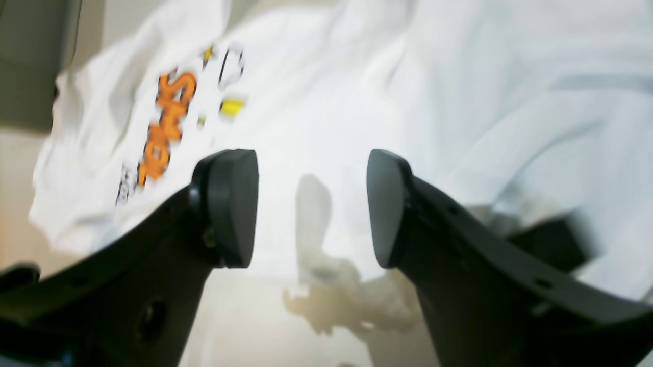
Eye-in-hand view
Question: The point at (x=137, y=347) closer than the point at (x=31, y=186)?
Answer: Yes.

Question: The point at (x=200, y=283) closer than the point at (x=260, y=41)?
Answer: Yes.

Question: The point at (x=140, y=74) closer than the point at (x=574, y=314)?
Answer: No.

